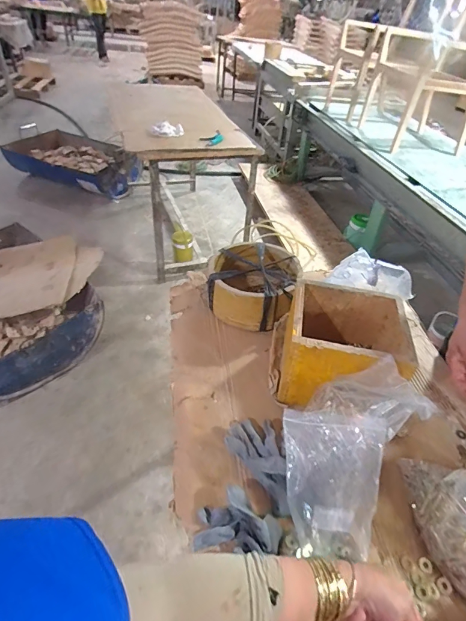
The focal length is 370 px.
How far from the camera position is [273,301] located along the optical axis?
0.822 meters

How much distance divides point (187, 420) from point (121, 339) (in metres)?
1.341

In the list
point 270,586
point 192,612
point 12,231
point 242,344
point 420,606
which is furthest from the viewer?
point 12,231

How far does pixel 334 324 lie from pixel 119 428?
3.978 feet

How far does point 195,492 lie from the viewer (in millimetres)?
601

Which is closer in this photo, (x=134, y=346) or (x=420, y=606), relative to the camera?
(x=420, y=606)

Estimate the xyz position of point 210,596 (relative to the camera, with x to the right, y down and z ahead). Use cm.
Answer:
(-1.8, 24.8, 34.3)

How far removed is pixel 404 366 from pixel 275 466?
0.863 feet

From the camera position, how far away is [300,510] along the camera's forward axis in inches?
22.23

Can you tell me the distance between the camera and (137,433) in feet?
5.388

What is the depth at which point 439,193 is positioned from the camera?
1.964 metres

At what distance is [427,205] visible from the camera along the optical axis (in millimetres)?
1905

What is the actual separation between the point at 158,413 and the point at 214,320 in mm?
937

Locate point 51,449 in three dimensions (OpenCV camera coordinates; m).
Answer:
(-0.754, 0.577, 1.636)

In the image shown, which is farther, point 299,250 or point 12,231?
point 299,250

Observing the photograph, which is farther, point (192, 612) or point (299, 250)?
point (299, 250)

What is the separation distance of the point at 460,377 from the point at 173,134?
1794 millimetres

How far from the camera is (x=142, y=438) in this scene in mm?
1647

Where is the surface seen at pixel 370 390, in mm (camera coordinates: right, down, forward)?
(232, 134, 622)

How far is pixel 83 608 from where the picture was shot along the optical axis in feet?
0.800

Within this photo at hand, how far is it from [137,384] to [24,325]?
0.597 meters

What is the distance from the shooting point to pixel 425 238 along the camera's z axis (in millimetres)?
1955

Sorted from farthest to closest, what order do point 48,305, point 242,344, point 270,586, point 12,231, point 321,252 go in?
point 321,252, point 12,231, point 48,305, point 242,344, point 270,586
